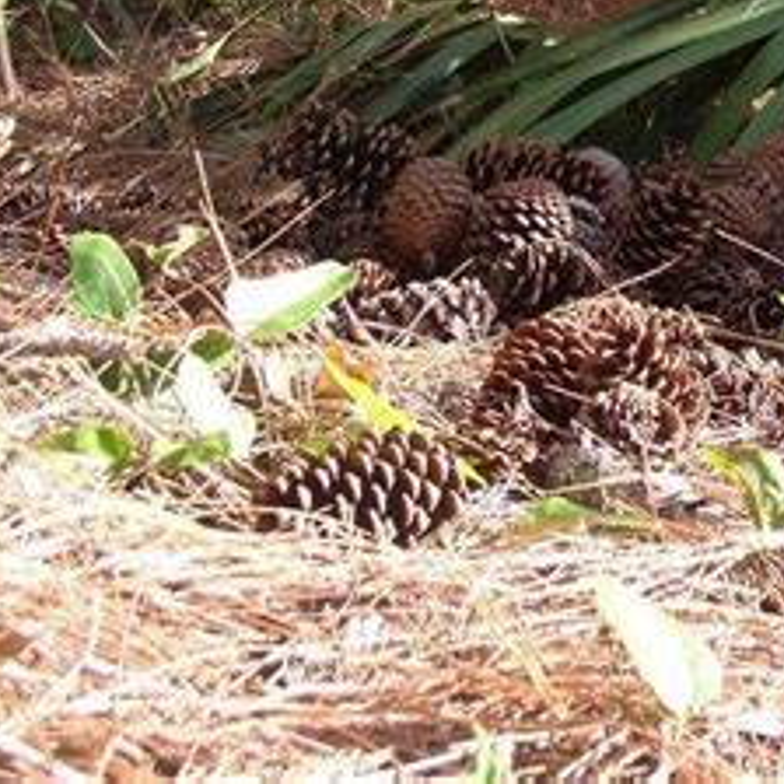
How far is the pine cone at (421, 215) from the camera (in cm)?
267.0
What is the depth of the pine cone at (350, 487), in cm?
156.7
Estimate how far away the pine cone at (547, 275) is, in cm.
251.6
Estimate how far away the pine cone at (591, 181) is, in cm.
280.5
